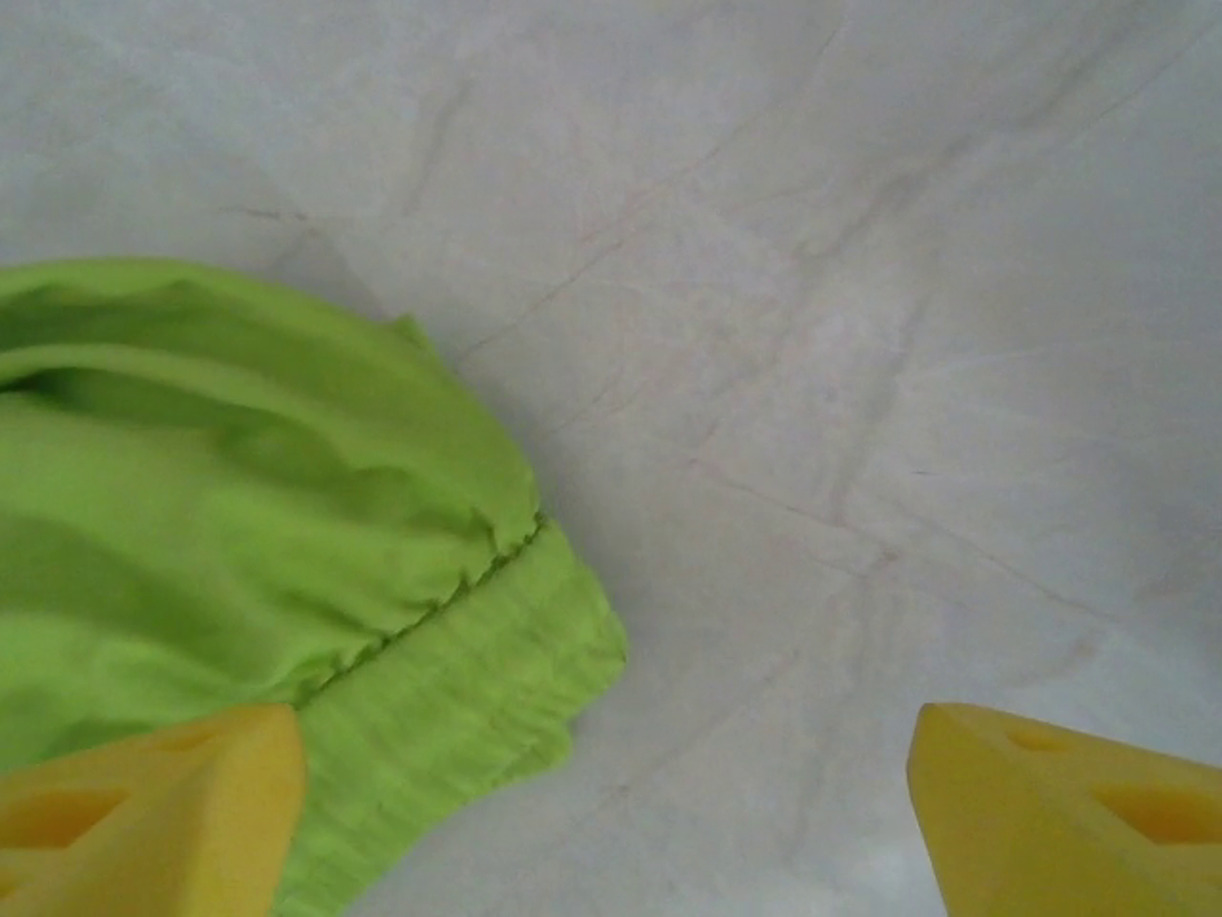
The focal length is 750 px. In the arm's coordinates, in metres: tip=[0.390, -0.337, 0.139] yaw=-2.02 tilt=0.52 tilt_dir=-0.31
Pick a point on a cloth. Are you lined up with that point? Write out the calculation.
Cloth: at (260, 505)
Spot straight below the gripper: (637, 615)
Gap right in the image ≈ -0.073 m
Gap up in the image ≈ 0.030 m
Image right, in the arm's axes = (cos(yaw), sin(yaw)) = (cos(-2.02), sin(-2.02)) = (-0.434, -0.901)
Image up, in the arm's axes = (-sin(yaw), cos(yaw)) = (0.901, -0.434)
Move = gap right × image right + gap up × image up = -0.073 × (-0.434, -0.901) + 0.030 × (0.901, -0.434) = (0.059, 0.053) m
Target = tip + move = (0.390, -0.337) + (0.059, 0.053) = (0.449, -0.284) m
Length of the move = √(0.059² + 0.053²) = 0.079 m
Lined up (within 0.02 m)? 0.079 ≥ 0.02, so no
